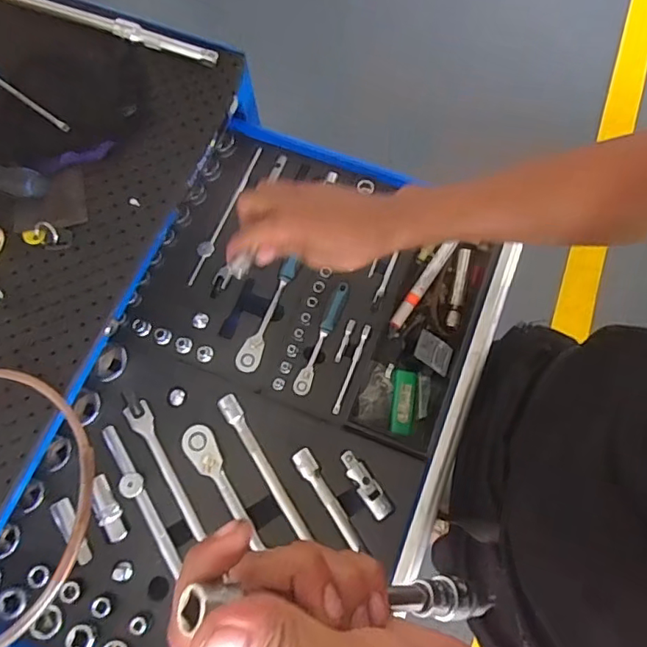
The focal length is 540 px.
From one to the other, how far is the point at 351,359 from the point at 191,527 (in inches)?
9.11

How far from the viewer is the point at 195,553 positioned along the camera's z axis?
21.5 cm

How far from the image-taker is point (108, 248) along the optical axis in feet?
1.78

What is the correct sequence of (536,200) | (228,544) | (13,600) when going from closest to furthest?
(228,544)
(536,200)
(13,600)

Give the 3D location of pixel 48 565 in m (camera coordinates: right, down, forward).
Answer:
(-0.263, 0.231, 0.534)

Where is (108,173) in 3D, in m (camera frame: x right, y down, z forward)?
(-0.228, -0.159, 0.566)

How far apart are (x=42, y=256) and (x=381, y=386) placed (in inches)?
14.76

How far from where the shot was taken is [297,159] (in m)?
0.66

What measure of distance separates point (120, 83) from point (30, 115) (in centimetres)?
10.1

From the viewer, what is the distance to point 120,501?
0.55 metres

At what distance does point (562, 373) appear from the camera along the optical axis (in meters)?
0.47

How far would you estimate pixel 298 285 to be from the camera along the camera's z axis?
603mm

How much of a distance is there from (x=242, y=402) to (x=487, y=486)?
0.26 m

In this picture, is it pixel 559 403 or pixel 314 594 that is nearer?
pixel 314 594

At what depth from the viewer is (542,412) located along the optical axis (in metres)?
0.44

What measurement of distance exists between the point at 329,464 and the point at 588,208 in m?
0.34

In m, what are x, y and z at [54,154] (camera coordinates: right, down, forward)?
(-0.285, -0.179, 0.566)

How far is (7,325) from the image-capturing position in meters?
0.53

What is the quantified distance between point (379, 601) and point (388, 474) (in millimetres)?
306

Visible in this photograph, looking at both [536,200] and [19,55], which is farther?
[19,55]

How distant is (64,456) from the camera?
1.880 ft

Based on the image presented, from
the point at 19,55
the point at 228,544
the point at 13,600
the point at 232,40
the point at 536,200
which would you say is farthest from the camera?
the point at 232,40
